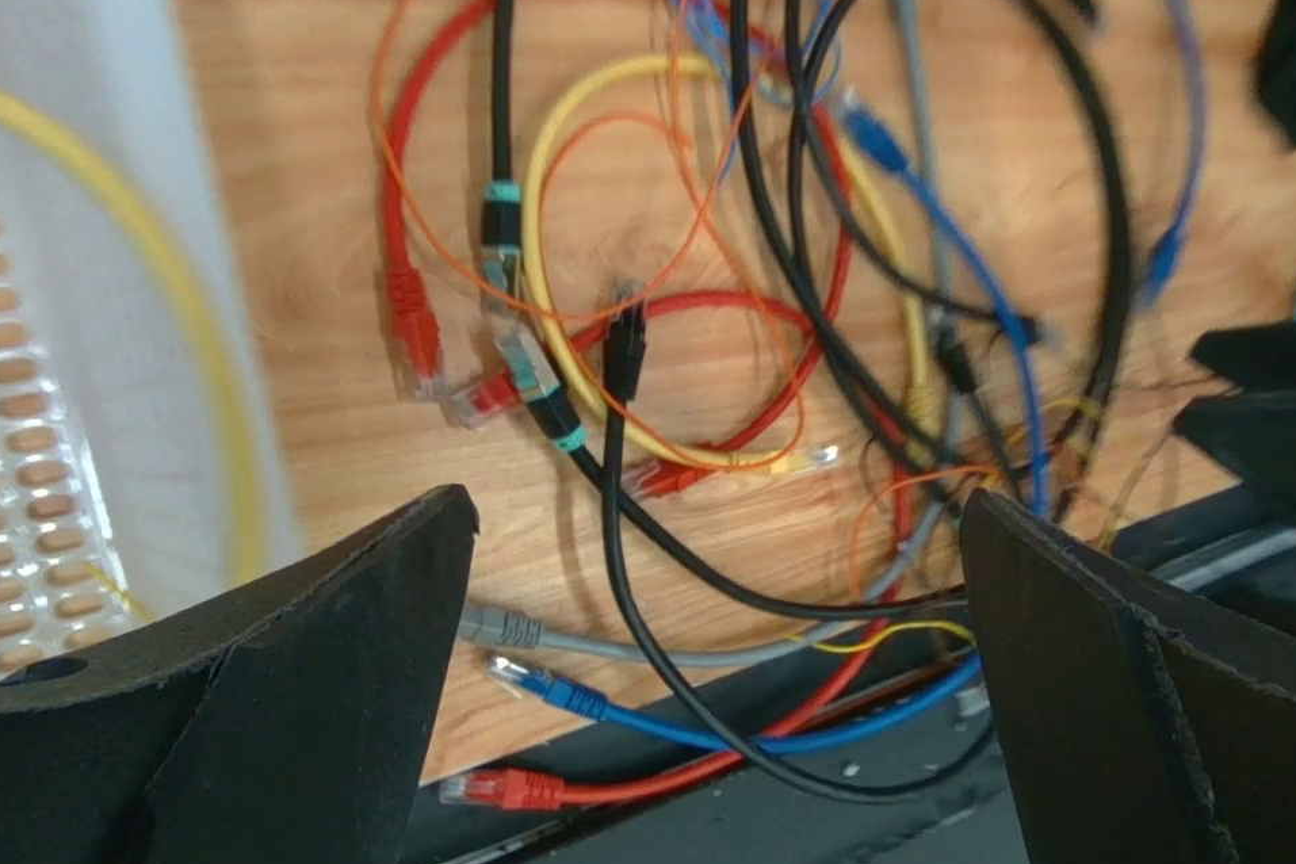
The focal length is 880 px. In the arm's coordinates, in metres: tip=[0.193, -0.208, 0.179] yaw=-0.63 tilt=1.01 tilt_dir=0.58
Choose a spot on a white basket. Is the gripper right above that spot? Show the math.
White basket: at (7, 316)
Going straight down, the gripper lands at: (472, 472)
Gap right in the picture ~ -0.126 m
Gap up in the picture ~ 0.043 m
Picture right, in the arm's axes = (cos(yaw), sin(yaw)) = (cos(-0.63), sin(-0.63)) = (0.808, -0.589)
Picture up, in the arm's axes = (-sin(yaw), cos(yaw)) = (0.589, 0.808)
Move = gap right * picture right + gap up * picture up = -0.126 * (0.808, -0.589) + 0.043 * (0.589, 0.808) = (-0.076, 0.109) m
New position = tip + move = (0.193, -0.208) + (-0.076, 0.109) = (0.117, -0.099) m
Length of the move = sqrt((-0.076)**2 + 0.109**2) = 0.133 m
Lined up (within 0.02 m)? 0.133 >= 0.02, so no
